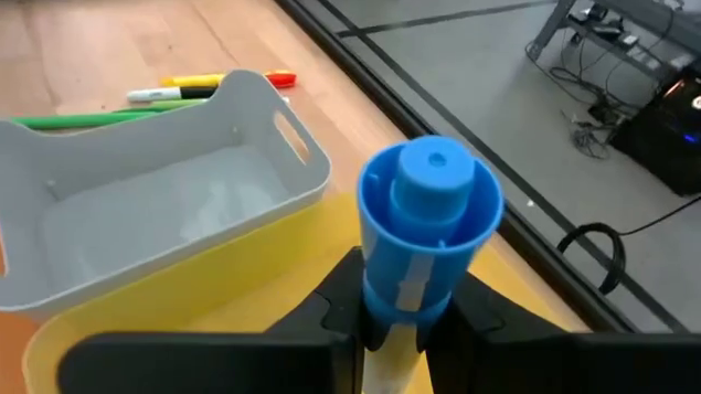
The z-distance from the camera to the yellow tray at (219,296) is 24.1 cm.
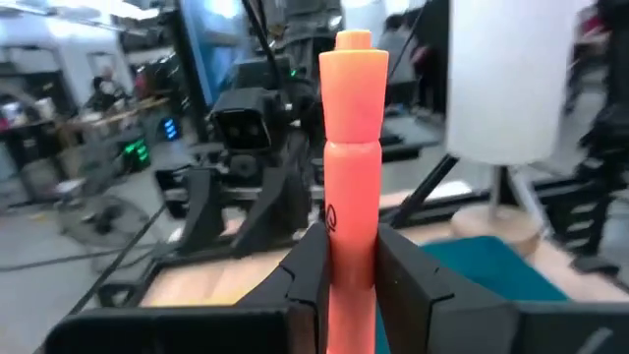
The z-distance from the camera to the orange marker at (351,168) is 8.5 cm.
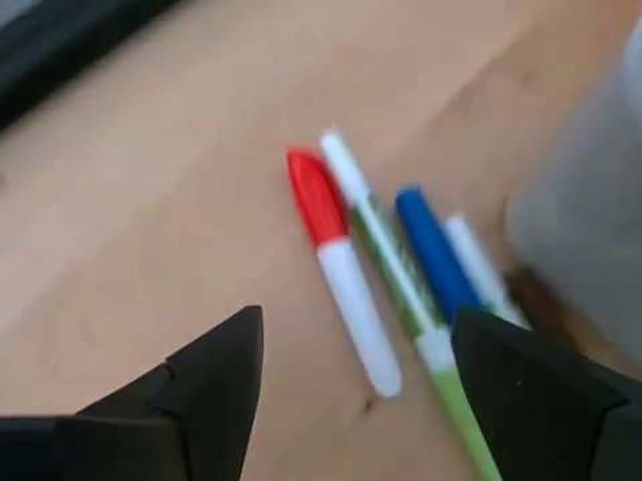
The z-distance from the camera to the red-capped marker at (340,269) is 14.3 cm.
